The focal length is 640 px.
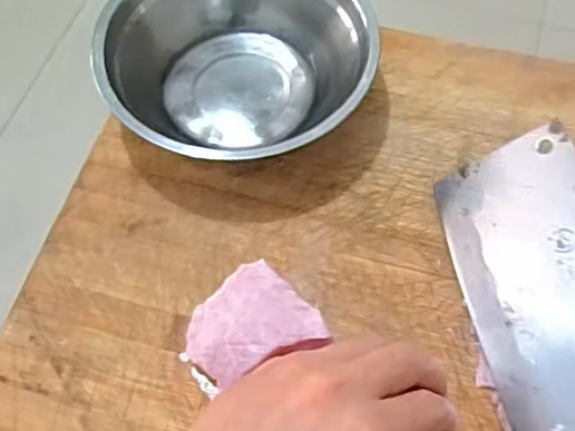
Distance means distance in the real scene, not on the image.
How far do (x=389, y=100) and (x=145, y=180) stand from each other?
0.598 feet

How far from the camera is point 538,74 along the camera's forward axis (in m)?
0.476

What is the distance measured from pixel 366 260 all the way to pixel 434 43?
18.9 cm

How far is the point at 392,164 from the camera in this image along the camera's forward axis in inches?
17.19

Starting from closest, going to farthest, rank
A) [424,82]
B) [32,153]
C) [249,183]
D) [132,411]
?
1. [132,411]
2. [249,183]
3. [424,82]
4. [32,153]

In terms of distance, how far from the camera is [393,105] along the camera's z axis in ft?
1.512

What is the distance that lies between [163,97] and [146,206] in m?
0.086

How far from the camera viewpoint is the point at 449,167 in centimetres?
43.6

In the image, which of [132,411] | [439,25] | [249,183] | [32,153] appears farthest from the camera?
[439,25]

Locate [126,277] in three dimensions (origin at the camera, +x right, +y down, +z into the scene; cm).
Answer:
(-10.1, 3.9, 39.8)

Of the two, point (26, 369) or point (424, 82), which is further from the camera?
point (424, 82)

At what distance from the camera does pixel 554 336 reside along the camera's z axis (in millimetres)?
350

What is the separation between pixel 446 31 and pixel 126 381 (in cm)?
92.8

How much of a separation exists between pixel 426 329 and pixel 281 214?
11.6 centimetres

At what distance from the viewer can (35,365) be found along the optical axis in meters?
0.373

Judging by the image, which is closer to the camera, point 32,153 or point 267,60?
point 267,60

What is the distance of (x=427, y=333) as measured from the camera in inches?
15.07

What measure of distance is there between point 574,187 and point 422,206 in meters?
0.093

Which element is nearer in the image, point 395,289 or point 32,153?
point 395,289

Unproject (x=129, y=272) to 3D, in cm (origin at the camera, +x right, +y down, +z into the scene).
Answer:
(-10.0, 3.6, 40.1)

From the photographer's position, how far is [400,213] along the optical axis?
0.420 m

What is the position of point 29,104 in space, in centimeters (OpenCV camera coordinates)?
(-41.0, -17.7, 100.2)

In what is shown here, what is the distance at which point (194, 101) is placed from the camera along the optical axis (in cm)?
45.9
